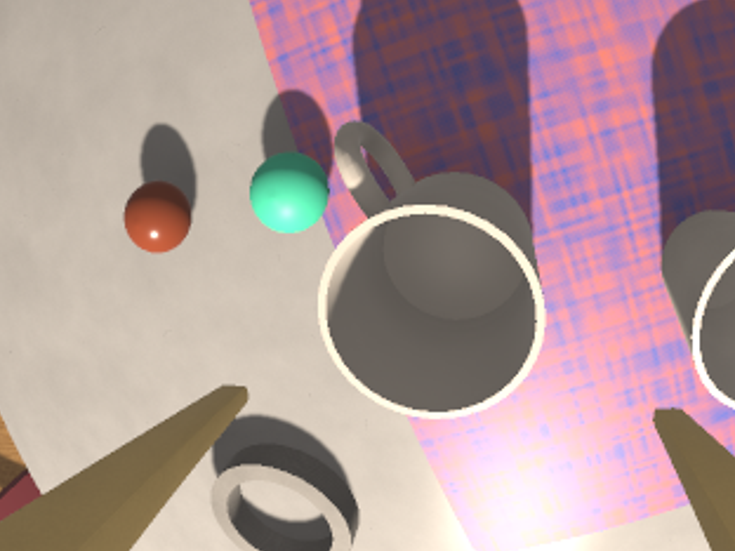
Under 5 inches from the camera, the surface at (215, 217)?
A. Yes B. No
B. No
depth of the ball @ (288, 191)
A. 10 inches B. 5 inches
A. 10 inches
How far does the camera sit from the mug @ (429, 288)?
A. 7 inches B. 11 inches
B. 11 inches
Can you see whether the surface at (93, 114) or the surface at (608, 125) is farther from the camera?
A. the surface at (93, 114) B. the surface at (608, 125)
A. the surface at (93, 114)
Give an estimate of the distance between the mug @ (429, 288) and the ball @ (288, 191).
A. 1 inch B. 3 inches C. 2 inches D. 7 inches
B. 3 inches
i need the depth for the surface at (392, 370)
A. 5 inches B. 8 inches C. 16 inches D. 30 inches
B. 8 inches
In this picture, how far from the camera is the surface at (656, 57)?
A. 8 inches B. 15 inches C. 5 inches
A. 8 inches
